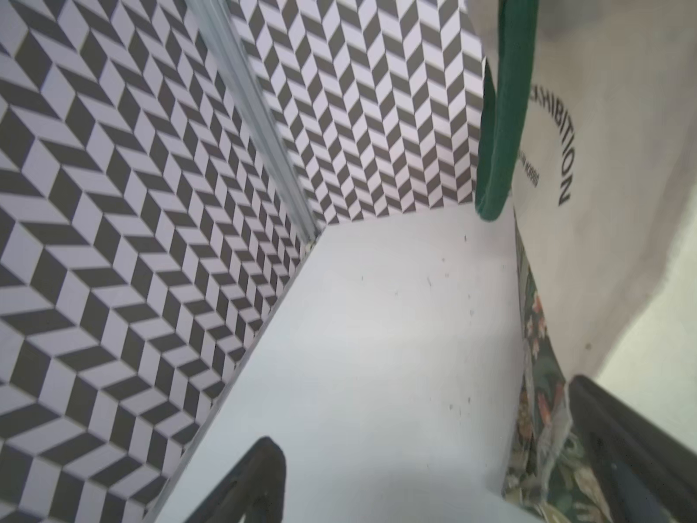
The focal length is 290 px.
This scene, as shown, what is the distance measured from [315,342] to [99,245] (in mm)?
219

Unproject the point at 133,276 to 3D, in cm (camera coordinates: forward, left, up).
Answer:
(33.1, 21.4, -1.5)

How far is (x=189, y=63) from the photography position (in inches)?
16.62

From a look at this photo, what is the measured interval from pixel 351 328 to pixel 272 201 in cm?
29.4

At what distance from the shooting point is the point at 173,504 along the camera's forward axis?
252 millimetres

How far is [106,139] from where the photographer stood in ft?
1.068

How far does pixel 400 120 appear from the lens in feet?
1.529

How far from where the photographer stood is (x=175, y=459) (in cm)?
34.7

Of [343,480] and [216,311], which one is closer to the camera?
[343,480]

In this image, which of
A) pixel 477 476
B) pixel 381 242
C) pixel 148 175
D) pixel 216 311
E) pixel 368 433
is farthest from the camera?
pixel 381 242

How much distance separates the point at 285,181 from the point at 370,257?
211mm

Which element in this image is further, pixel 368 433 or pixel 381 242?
pixel 381 242

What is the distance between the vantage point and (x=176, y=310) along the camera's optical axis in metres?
0.368

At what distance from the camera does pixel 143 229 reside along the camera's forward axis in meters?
0.345

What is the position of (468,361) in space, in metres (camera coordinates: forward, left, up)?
(0.272, -0.120, -0.093)

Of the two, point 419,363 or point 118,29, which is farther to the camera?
point 118,29

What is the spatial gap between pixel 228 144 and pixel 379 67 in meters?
0.246

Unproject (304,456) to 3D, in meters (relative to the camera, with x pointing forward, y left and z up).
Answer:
(0.234, 0.033, -0.145)

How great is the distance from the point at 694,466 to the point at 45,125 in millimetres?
424

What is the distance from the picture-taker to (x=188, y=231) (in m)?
0.393

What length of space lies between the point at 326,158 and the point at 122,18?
0.275m

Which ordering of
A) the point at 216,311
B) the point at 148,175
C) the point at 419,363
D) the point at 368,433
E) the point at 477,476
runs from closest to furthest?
1. the point at 477,476
2. the point at 368,433
3. the point at 419,363
4. the point at 148,175
5. the point at 216,311

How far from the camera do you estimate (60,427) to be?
27.2 centimetres
